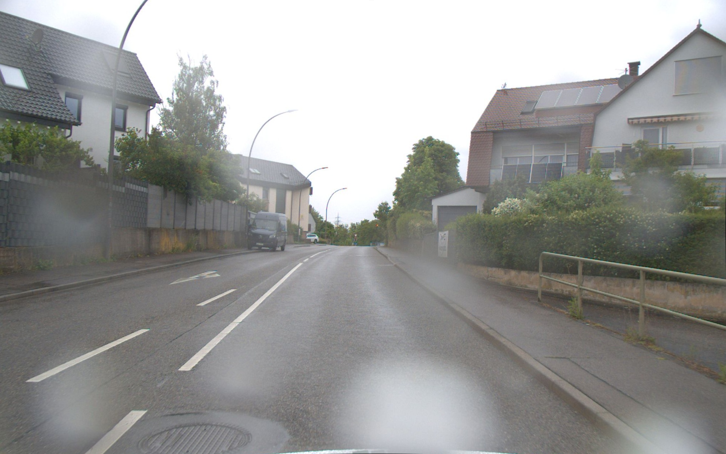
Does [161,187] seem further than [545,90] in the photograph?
No

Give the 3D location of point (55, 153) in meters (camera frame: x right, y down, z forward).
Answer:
(-13.23, -2.83, 25.78)

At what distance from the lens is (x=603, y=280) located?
13.5 metres

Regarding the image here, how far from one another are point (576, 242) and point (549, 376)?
26.5 feet

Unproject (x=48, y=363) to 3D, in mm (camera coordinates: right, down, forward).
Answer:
(-3591, 1497, 6837)

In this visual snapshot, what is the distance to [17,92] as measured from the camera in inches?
1076

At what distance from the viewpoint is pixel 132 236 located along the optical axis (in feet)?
76.9

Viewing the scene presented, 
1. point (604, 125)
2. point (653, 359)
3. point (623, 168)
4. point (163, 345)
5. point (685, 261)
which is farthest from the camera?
point (604, 125)

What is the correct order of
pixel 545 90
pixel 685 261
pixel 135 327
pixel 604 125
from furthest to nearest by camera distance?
pixel 545 90
pixel 604 125
pixel 685 261
pixel 135 327

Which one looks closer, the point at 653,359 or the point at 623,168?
the point at 653,359

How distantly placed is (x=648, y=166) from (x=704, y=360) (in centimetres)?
2368

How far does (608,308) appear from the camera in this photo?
12845 millimetres

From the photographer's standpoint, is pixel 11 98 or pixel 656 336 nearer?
pixel 656 336

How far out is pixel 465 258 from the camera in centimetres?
1927

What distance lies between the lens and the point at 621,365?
667 centimetres

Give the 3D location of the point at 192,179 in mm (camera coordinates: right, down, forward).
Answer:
(-8173, -1918, 28286)

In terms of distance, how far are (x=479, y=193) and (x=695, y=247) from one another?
25.9m

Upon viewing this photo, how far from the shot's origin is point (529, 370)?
6.65 metres

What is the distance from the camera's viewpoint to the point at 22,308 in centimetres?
1155

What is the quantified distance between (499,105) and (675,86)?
37.9 ft

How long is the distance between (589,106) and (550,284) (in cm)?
2339

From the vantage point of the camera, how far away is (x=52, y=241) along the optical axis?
17.4m

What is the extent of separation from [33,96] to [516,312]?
25745 millimetres
